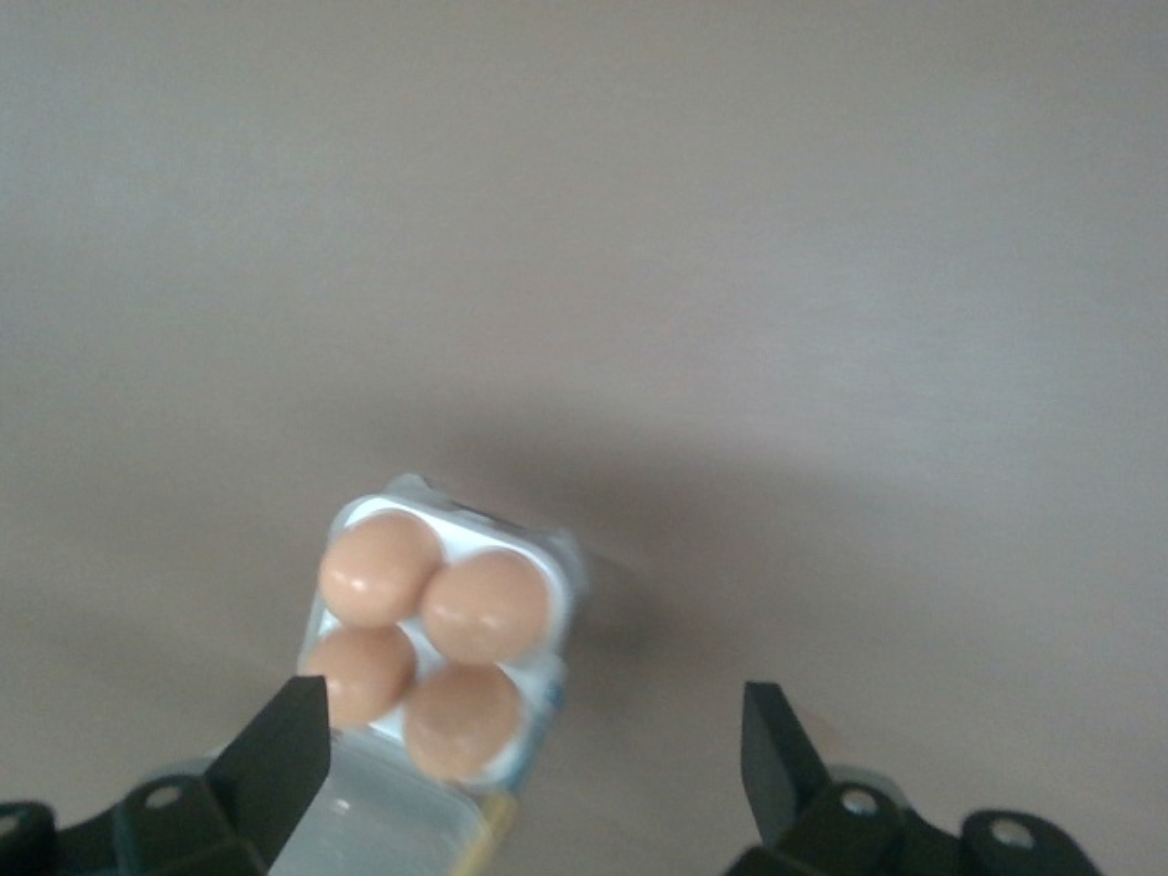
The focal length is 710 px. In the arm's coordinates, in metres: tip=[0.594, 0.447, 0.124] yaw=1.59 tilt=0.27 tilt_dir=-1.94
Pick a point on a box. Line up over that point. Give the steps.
Box: at (563, 553)
Where the gripper would land: (637, 581)
Offset right in the image: about -0.028 m
Offset up in the image: about 0.013 m
Image right, in the arm's axes = (cos(yaw), sin(yaw)) = (cos(1.59), sin(1.59)) = (-0.019, 1.000)
Image up, in the arm's axes = (-sin(yaw), cos(yaw)) = (-1.000, -0.019)
Move = offset right * image right + offset up * image up = -0.028 * (-0.019, 1.000) + 0.013 * (-1.000, -0.019) = (-0.012, -0.028) m
Goal = tip + move = (0.594, 0.447) + (-0.012, -0.028) = (0.582, 0.419) m
Distance to move = sqrt((-0.012)^2 + (-0.028)^2) = 0.030 m
Lined up before the move (within 0.02 m)? 0.030 >= 0.02, so no
